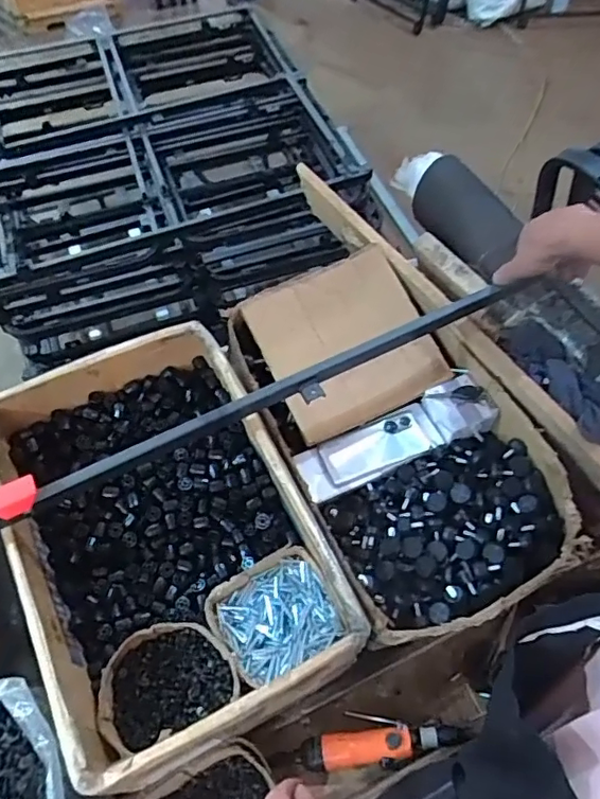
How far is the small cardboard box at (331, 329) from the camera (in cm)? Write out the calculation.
Opposite edges: (310, 272), (382, 415)
Real span across the line of sight: about 25.2 cm
Apparent span = sqrt((382 - 310)^2 + (415 - 272)^2) = 160 px
Focal length: about 600 px
Depth = focal length * real span / apparent span = 600 * 25.2 / 160 = 94.5 cm
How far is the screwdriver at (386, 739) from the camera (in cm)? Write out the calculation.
Opposite edges: (300, 749), (471, 730)
Real span across the line of sight: about 22.5 cm
Apparent span = sqrt((471 - 300)^2 + (749 - 730)^2) = 172 px
Depth = focal length * real span / apparent span = 600 * 22.5 / 172 = 78.5 cm
